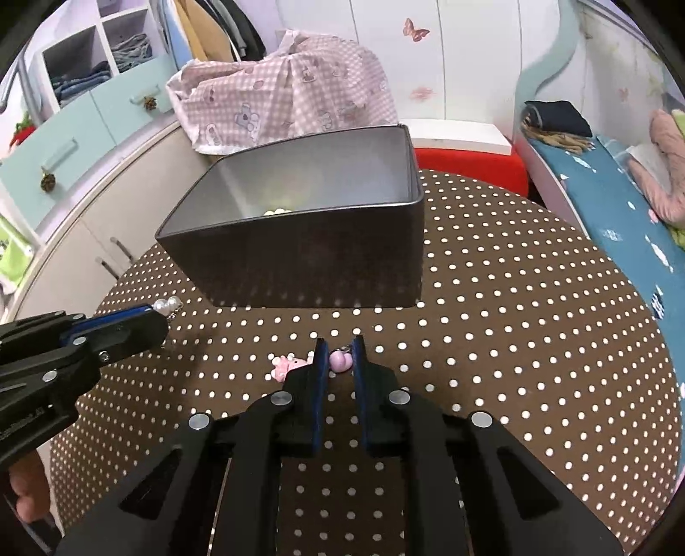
Operator: Is pixel 359,439 in excess of 200 millimeters from the lens? True or false?
Robot: False
Operator: i need the depth for pixel 487,316
Roughly is fine. Tell me briefly.
Robot: The z-distance from the camera to pixel 487,316 is 128 millimeters.
Operator: Estimate depth: pixel 334,117. Roughly is fine. Tell me briefly.
Robot: From the lens, pixel 334,117 is about 658 millimeters away.
Operator: Compute the norm of the vector from pixel 334,117 to pixel 487,316. Roughly is fine. Tell me briefly.
Robot: The 3D distance between pixel 334,117 and pixel 487,316 comes to 735 millimeters.
Operator: What's the z-distance of pixel 250,237 from the camera? Roughly is fine. Tell me briefly.
Robot: From the lens, pixel 250,237 is about 113 millimeters away.
Operator: What's the depth to pixel 147,327? Roughly is fine. Tell me briefly.
Robot: The photo places pixel 147,327 at a depth of 102 millimeters.
